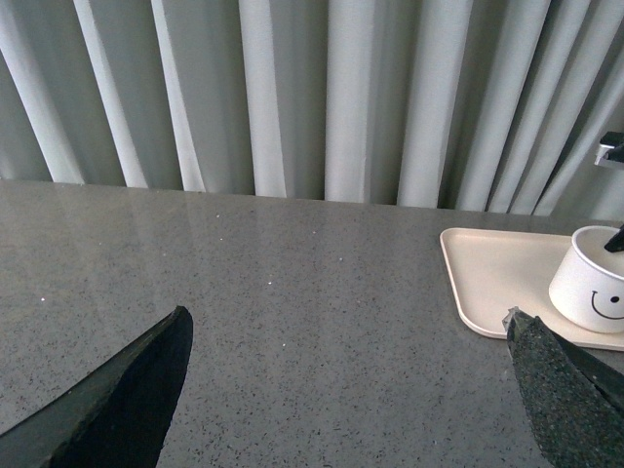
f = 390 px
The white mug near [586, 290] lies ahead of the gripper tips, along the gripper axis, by 24 centimeters.
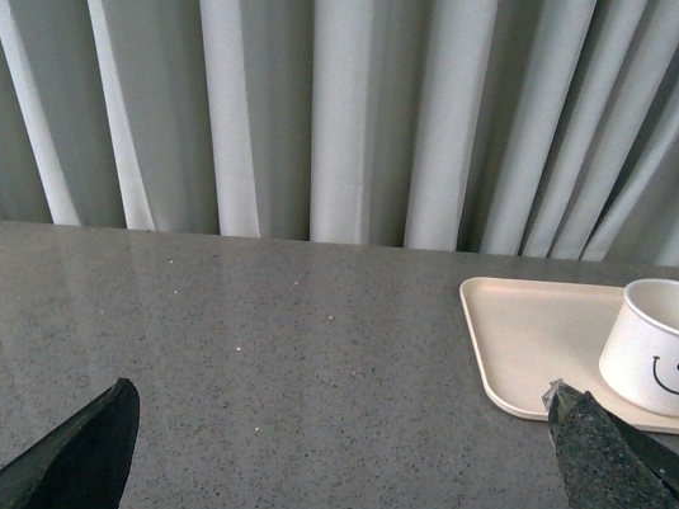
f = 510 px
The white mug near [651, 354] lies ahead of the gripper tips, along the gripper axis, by 24 centimeters.
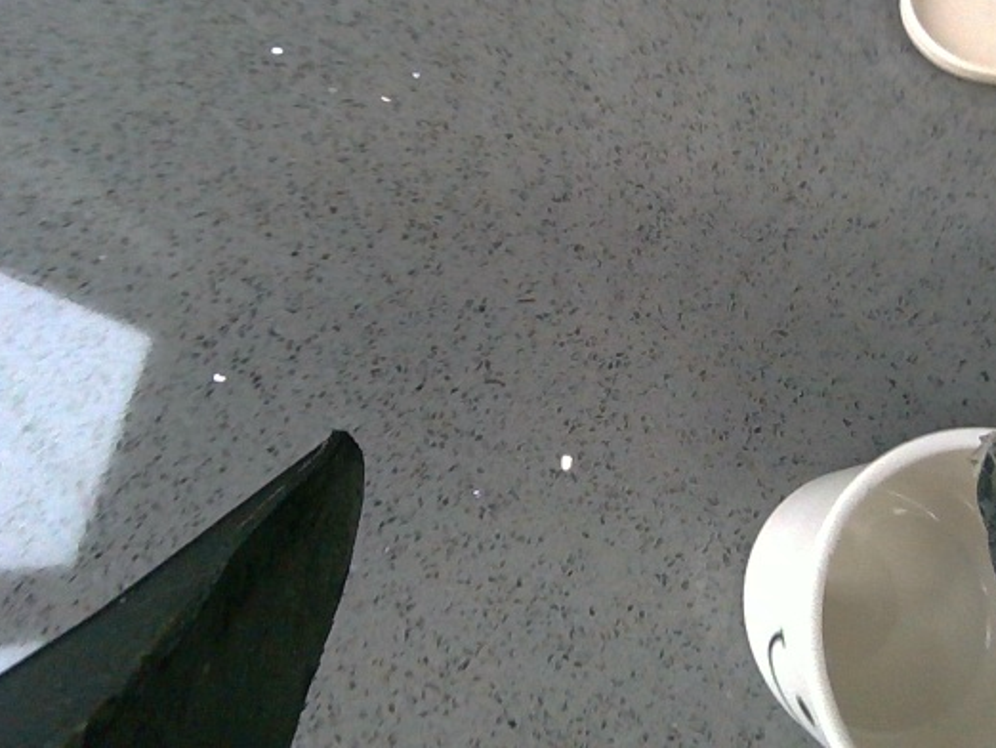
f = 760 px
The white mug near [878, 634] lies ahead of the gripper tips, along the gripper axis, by 8 centimeters.
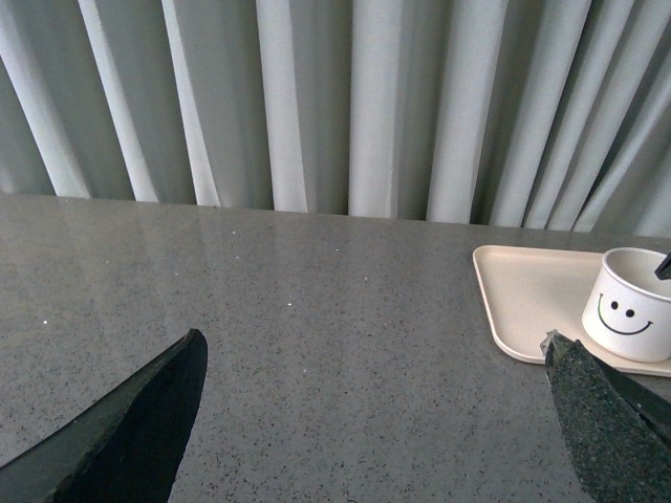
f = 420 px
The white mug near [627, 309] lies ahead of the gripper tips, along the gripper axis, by 24 centimeters.
